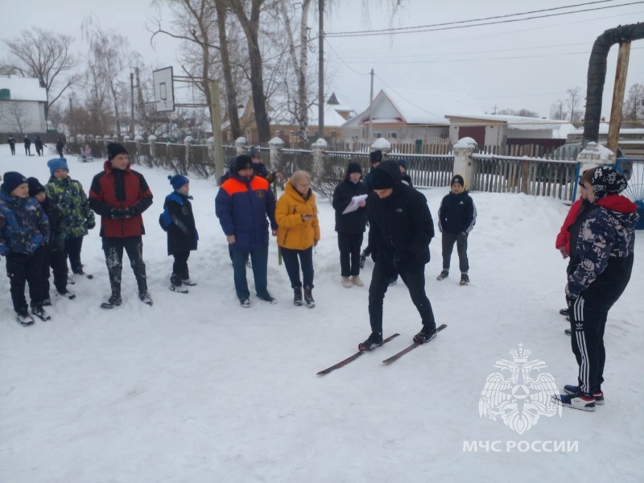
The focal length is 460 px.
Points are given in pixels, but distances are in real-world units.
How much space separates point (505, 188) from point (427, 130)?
27.7 m

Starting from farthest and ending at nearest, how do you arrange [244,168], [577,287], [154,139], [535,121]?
[535,121] → [154,139] → [244,168] → [577,287]

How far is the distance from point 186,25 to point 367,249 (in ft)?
70.8

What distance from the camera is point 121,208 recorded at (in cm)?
498

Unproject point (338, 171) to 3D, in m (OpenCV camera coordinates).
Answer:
(0.47, -1.97, 13.06)

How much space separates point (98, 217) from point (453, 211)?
7.05m

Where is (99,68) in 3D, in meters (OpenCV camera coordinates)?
(-22.44, -17.49, 46.56)

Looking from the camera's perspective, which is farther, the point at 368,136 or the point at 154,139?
the point at 368,136

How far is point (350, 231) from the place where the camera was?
19.6 ft

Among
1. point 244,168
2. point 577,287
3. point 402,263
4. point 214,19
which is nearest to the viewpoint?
point 577,287

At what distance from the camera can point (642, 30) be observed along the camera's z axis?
494 inches

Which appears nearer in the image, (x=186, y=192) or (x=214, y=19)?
(x=186, y=192)

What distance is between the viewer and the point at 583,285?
9.78 ft

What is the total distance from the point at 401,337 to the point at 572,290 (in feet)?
5.96

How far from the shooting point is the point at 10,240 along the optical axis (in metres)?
4.54

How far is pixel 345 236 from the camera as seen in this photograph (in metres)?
6.05

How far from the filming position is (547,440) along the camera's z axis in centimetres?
288

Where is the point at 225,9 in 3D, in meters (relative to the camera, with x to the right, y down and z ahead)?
(-3.61, -8.71, 17.31)

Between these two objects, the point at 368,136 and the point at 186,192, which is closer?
the point at 186,192

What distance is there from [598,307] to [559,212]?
26.3ft

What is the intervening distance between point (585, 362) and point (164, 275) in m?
4.87

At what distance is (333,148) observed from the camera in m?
15.3

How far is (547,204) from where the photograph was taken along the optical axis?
10336 mm
